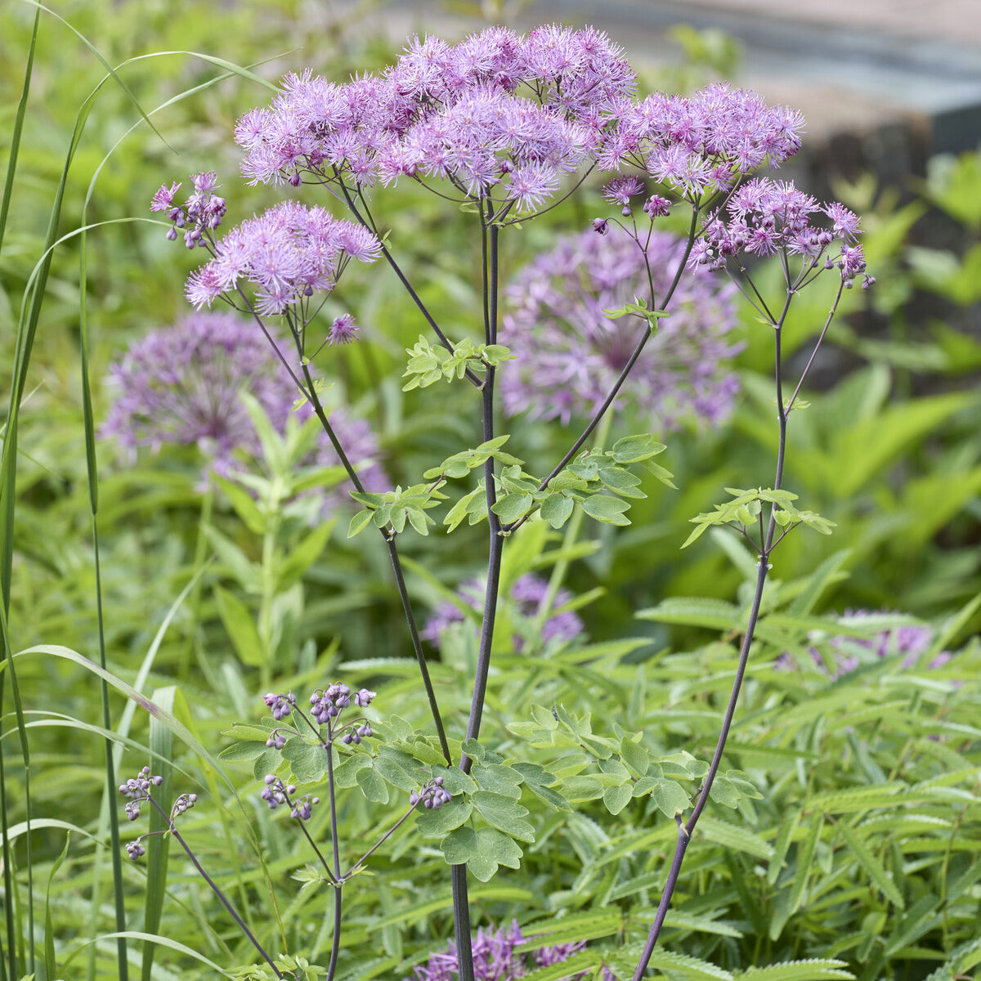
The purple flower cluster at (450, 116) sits 57cm from the camera.
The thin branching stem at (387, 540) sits 60cm from the camera.
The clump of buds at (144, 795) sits 62cm from the camera.
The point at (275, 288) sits 56cm from the camera.
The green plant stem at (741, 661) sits 61cm from the camera.
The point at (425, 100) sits 61cm from the camera.
